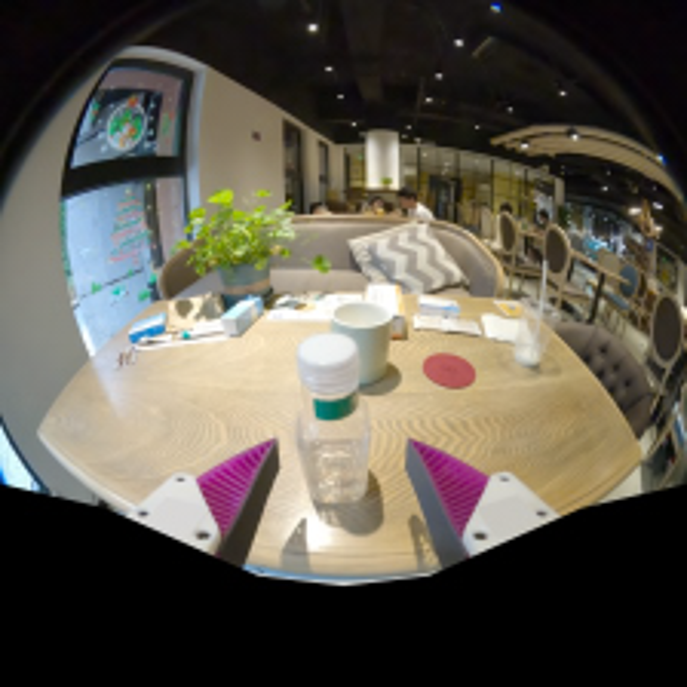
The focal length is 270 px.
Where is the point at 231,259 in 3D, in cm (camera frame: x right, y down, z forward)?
(-24.9, -18.5, 53.8)

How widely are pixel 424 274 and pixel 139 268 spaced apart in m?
1.645

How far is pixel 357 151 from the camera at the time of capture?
4957mm

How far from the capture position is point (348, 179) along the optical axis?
5.292m

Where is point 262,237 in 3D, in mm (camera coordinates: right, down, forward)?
(-183, -234, 548)

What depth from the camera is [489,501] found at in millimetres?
79

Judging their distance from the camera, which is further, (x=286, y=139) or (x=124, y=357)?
(x=286, y=139)

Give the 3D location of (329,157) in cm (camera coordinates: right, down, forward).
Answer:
(-32.3, -416.0, 499.3)

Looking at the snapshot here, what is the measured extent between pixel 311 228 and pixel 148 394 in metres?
1.369

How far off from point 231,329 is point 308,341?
15.10 inches

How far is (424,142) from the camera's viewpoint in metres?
4.386

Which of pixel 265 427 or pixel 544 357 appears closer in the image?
pixel 265 427

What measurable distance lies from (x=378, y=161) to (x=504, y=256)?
319.4 cm

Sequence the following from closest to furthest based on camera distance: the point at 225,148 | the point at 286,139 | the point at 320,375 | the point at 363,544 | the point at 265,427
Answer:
the point at 320,375 < the point at 363,544 < the point at 265,427 < the point at 225,148 < the point at 286,139

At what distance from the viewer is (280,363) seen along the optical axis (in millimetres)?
429

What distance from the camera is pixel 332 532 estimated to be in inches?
7.86

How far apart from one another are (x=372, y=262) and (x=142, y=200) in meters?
1.507

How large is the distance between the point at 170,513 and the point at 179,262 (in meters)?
1.584

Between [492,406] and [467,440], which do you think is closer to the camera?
[467,440]

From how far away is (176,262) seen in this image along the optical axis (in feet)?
4.089

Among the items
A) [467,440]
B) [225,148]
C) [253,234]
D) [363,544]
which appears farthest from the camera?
[225,148]

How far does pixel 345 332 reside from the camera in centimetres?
33.9

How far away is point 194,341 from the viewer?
493mm
